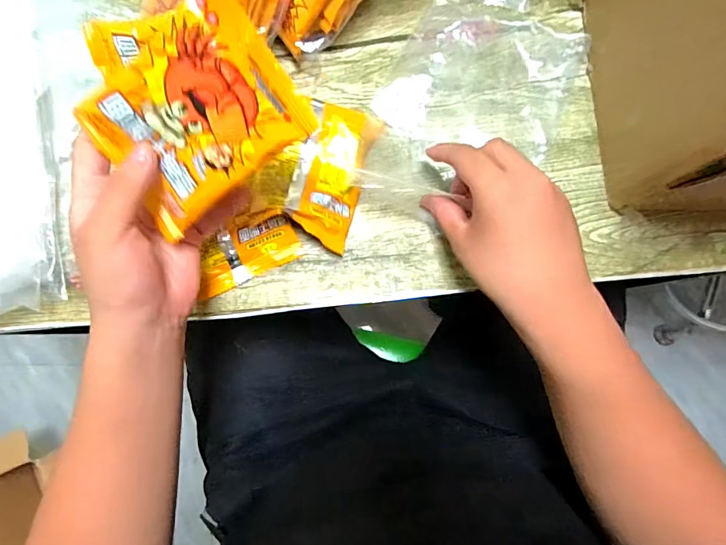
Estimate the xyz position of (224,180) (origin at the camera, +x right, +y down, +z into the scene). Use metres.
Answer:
(-0.082, -0.054, 0.253)

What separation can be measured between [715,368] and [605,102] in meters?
1.002

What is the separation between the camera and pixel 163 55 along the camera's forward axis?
8.87 inches

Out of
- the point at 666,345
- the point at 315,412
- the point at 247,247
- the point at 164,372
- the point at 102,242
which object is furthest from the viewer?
the point at 666,345

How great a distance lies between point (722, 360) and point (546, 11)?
1.038m

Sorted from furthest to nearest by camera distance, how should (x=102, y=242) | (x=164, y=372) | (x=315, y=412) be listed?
(x=315, y=412)
(x=164, y=372)
(x=102, y=242)

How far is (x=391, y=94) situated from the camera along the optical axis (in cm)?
37.9

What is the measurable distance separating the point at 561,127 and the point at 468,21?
0.401 ft

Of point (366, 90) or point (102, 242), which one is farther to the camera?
point (366, 90)

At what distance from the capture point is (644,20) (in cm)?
33.2

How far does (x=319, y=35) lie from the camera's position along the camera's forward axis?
0.371m

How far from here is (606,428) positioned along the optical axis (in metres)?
0.313

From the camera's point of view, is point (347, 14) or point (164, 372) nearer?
point (164, 372)

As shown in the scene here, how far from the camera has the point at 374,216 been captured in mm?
373

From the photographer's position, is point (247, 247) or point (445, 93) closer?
point (247, 247)

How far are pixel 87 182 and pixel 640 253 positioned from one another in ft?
1.344

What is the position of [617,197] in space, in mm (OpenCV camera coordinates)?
(196, -58, 371)

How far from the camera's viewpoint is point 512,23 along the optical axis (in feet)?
1.314

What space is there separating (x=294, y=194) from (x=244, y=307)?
0.336ft

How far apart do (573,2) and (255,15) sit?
0.275 meters

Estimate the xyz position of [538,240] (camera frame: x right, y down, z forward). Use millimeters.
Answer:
(107, -19, 290)

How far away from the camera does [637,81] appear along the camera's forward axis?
1.118 ft

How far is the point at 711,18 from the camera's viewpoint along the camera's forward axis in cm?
27.6
